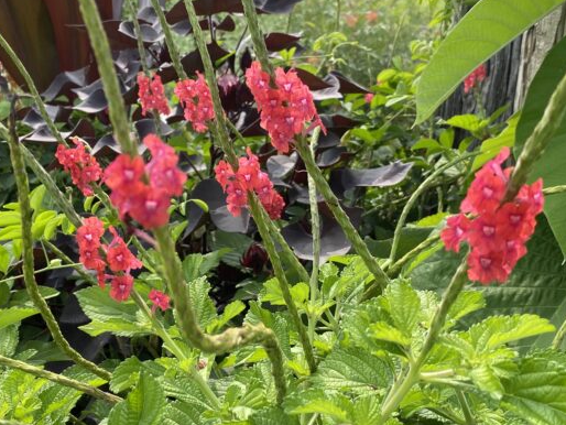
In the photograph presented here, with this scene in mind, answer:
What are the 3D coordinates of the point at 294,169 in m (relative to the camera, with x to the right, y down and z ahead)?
(0.03, -0.10, 1.42)

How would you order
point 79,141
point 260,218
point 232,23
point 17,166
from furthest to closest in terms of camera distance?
point 232,23 → point 79,141 → point 260,218 → point 17,166

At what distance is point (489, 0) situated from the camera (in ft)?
3.28

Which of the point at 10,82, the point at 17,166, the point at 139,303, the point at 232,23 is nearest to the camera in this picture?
the point at 17,166

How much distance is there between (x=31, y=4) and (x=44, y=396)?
1883mm

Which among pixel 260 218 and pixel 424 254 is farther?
pixel 424 254

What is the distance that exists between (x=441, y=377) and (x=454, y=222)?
0.47 feet

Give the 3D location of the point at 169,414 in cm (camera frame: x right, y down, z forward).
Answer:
(-12, 21, 66)

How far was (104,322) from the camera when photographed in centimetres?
76

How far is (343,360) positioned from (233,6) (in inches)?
49.5

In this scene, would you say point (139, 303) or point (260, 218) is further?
point (139, 303)

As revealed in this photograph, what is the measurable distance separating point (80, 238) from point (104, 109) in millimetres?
887

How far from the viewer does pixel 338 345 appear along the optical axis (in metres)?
0.66

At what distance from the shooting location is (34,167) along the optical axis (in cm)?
59

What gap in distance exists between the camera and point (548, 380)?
0.50m

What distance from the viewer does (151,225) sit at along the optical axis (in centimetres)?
31

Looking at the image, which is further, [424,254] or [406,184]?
[406,184]

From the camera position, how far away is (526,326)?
512 mm

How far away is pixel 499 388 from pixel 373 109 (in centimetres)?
175

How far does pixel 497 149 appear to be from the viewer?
1279mm

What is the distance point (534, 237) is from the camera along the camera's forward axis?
1.29 metres

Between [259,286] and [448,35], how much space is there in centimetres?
54

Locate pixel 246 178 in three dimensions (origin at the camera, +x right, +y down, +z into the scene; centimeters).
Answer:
(-4, -3, 61)
